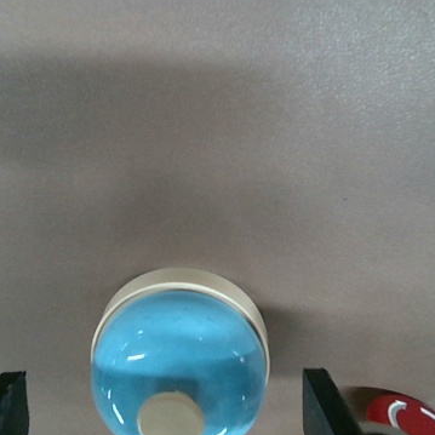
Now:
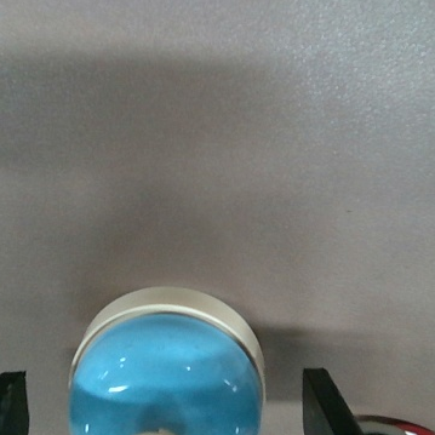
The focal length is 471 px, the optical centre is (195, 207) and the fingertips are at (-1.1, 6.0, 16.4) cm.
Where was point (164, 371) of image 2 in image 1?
[179, 341]
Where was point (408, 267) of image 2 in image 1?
[399, 250]
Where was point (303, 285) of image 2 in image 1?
[304, 266]
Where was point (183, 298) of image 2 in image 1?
[196, 277]
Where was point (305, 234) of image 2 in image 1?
[306, 220]
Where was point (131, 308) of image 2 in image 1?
[148, 286]
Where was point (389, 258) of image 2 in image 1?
[381, 242]
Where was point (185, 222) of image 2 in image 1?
[198, 208]
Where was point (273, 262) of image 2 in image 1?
[276, 245]
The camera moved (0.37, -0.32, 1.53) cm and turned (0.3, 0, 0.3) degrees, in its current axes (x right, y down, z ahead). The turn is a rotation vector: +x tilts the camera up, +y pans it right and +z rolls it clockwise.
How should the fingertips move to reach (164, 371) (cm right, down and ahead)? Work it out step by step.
Match in image 1: (179, 341)
Lens distortion: small
With the camera's turn undone = (179, 341) rotated by (-0.3, 0, -0.3) degrees = (180, 344)
Disparity in y = 344 − 371 = -27 px
Pixels from centre = 344 − 207 = 137 px
Depth = (focal length × move down − pixels from centre × move ahead) / disparity = (471 × (-0.32) − 137 × 1.53) / (-27) = (-150.72 − 209.61) / (-27) = -360.33 / (-27) = 13.3 cm
Right of the camera = (x − centre x) × depth / focal length = (164 − 195) × 13.3 / 471 = -0.9 cm
Down from the camera = (y − centre y) × depth / focal length = (371 − 207) × 13.3 / 471 = 4.6 cm
From the fingertips = (right, down, depth) − fingertips = (-0.9, 4.6, 13.3) − (-1.1, 6.0, 16.4) = (0.2, -1.4, -3.1) cm
Between the fingers? maybe
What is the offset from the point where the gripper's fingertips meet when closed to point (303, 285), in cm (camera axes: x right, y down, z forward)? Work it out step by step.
Match in image 1: (304, 266)
Lens distortion: small
With the camera's turn undone = (304, 266) rotated by (-0.3, 0, -0.3) degrees = (304, 268)
Disparity in y = 268 − 285 = -17 px
Pixels from centre = 268 − 207 = 61 px
Depth = (focal length × move down − pixels from centre × move ahead) / disparity = (471 × (-0.32) − 61 × 1.53) / (-17) = (-150.72 − 93.33) / (-17) = -244.05 / (-17) = 14.4 cm
Right of the camera = (x − centre x) × depth / focal length = (303 − 195) × 14.4 / 471 = 3.3 cm
Down from the camera = (y − centre y) × depth / focal length = (285 − 207) × 14.4 / 471 = 2.4 cm
From the fingertips = (right, down, depth) − fingertips = (3.3, 2.4, 14.4) − (-1.1, 6.0, 16.4) = (4.4, -3.6, -2.0) cm
Between the fingers? no
